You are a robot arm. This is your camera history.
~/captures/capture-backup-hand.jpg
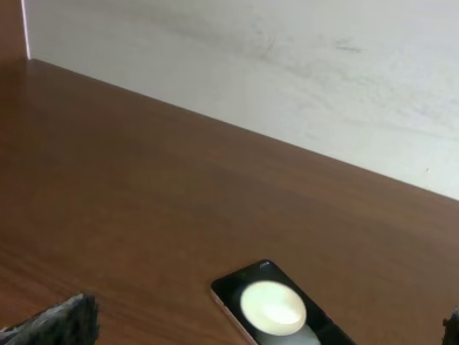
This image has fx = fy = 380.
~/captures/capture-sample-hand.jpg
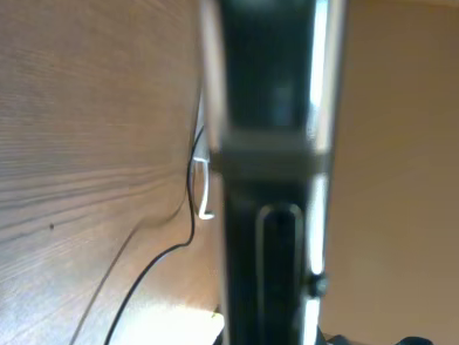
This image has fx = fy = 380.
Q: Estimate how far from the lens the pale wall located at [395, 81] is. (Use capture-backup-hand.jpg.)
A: approximately 53.6 centimeters
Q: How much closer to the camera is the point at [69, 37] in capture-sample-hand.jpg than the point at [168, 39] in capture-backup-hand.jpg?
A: 36.9 centimeters
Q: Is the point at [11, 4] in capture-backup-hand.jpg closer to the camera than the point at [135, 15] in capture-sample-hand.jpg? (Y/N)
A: N
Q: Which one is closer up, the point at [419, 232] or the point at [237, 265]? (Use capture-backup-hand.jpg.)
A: the point at [237, 265]
